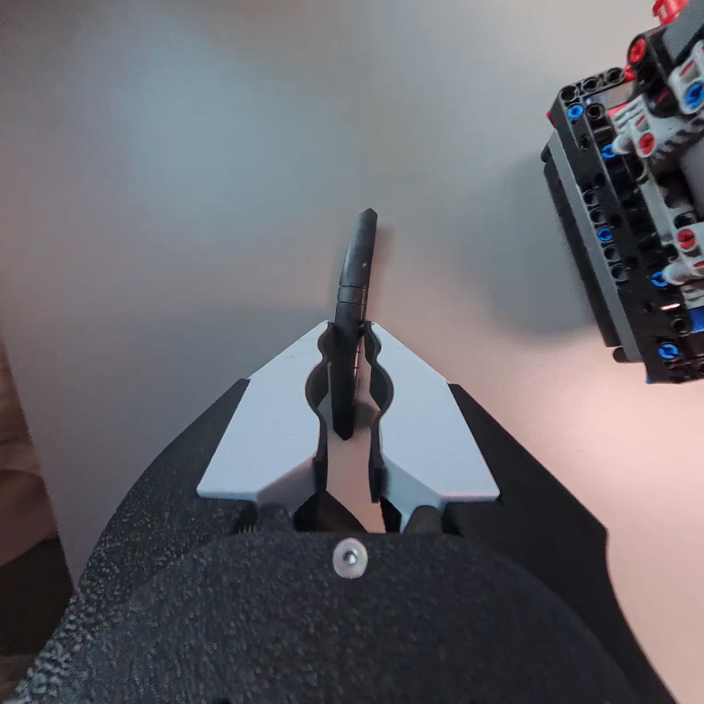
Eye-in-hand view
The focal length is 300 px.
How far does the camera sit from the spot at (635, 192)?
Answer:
It's 0.102 meters away.
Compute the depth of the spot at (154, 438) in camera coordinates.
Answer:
0.168 meters or so.
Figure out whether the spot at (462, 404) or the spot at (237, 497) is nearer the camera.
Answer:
The spot at (237, 497) is nearer.
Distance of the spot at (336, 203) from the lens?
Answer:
Somewhere near 0.152 meters.
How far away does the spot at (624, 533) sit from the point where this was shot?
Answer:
About 0.151 meters from the camera.
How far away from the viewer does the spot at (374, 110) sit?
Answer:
Its depth is about 0.147 meters.
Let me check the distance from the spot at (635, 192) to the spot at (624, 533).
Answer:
Roughly 0.161 meters.
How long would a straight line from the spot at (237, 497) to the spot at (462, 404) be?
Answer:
I'd say 0.064 meters.
